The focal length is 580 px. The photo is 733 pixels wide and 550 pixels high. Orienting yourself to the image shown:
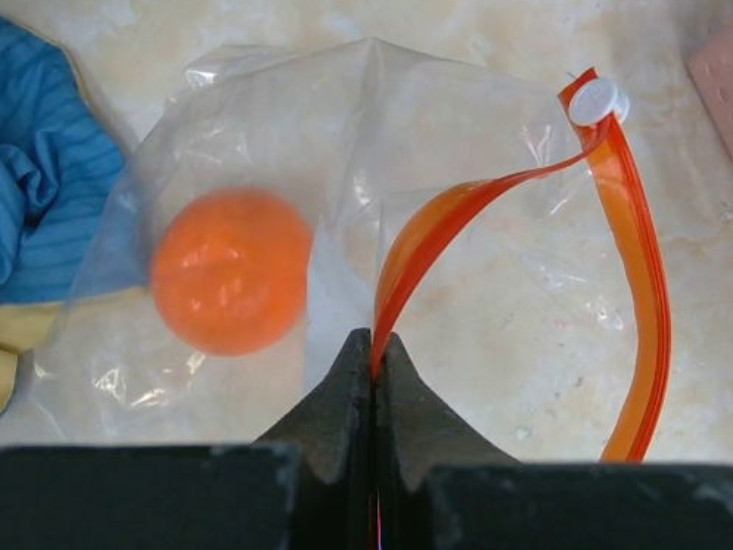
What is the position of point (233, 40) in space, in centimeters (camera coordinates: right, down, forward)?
(-7.6, -13.5, 33.0)

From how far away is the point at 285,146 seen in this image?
321 mm

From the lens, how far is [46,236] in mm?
303

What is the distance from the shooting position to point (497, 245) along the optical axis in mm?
327

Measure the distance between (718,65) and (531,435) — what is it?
22.1 cm

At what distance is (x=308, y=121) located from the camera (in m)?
0.322

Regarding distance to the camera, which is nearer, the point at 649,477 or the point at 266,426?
the point at 649,477

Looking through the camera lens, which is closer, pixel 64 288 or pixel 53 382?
pixel 64 288

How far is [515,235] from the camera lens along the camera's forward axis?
32.7 cm

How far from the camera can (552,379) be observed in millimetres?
326

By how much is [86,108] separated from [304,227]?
138mm

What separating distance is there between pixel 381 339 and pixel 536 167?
225 millimetres

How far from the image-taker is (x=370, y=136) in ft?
1.051

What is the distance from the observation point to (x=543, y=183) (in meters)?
0.326

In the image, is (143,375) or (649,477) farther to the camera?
(143,375)

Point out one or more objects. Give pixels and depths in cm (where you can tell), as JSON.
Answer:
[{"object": "white slider", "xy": [601, 101]}, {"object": "orange toy citrus", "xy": [230, 270], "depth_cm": 28.3}, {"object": "clear zip-top bag", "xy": [337, 111]}]

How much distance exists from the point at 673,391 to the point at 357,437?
11.86 inches

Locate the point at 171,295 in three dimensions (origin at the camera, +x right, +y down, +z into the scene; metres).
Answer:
(-0.098, 0.010, 0.290)
